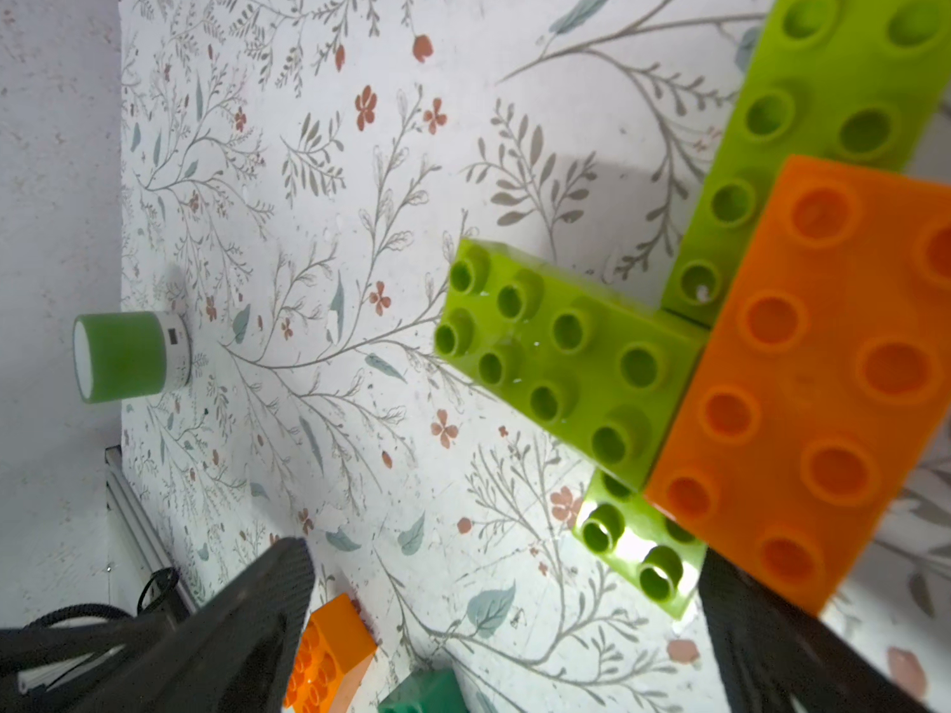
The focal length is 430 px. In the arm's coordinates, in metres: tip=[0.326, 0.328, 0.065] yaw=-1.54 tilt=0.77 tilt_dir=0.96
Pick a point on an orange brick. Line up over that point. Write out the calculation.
Orange brick: pixel (885, 269)
Going straight down, the gripper lands at: (570, 519)
Error right in the picture ≈ 0.062 m
Error up in the picture ≈ 0.059 m
Picture right, in the arm's axes = (cos(yaw), sin(yaw)) = (cos(-1.54), sin(-1.54)) = (0.031, -1.000)
Picture up, in the arm's axes = (-sin(yaw), cos(yaw)) = (1.000, 0.031)
Move = error right * picture right + error up * picture up = 0.062 * (0.031, -1.000) + 0.059 * (1.000, 0.031) = (0.061, -0.060) m
Goal = tip + move = (0.326, 0.328) + (0.061, -0.060) = (0.387, 0.268) m
Length of the move = sqrt(0.061^2 + (-0.060)^2) = 0.086 m
Lined up already (within 0.02 m)? 0.086 >= 0.02, so no
